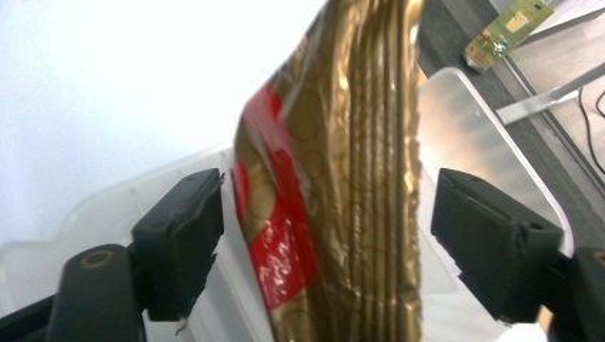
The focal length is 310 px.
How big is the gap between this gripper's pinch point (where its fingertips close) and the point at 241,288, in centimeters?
12.2

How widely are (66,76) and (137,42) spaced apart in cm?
5.7

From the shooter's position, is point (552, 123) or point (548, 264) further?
point (552, 123)

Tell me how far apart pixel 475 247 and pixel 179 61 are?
0.803ft

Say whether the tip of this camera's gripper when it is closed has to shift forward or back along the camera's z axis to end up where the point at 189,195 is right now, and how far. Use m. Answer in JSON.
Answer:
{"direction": "back", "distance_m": 0.030}

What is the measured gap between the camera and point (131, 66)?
236mm

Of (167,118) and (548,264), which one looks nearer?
(548,264)

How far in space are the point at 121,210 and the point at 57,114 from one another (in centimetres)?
8.2

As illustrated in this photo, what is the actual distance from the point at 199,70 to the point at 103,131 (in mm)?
84

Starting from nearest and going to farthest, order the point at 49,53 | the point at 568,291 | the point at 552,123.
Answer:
1. the point at 568,291
2. the point at 49,53
3. the point at 552,123

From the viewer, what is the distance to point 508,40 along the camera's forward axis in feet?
3.527

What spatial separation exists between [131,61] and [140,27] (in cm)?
3.4

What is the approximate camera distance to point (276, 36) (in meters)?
0.278

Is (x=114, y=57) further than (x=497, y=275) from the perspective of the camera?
Yes

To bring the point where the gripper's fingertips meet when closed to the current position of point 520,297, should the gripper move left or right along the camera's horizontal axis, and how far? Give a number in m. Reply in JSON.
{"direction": "right", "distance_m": 0.040}

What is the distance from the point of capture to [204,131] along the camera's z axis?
0.233 m

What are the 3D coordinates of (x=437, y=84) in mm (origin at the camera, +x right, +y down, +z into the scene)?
(91, -58, 208)

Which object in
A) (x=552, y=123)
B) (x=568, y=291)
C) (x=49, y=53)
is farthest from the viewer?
(x=552, y=123)

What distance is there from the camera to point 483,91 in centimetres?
115.5

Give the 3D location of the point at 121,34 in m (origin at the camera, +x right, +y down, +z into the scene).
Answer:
(-0.142, -0.107, 0.242)

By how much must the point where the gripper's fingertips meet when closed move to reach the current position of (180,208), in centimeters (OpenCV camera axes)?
(-3.8, 0.3, -3.8)

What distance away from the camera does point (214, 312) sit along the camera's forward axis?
19.3 centimetres

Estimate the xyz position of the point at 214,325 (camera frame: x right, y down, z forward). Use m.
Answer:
(-0.054, 0.096, 0.191)

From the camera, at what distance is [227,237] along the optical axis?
0.208 metres

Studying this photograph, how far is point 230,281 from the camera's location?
0.200m

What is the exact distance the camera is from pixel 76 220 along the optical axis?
19.4 centimetres

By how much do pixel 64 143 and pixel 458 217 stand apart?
239mm
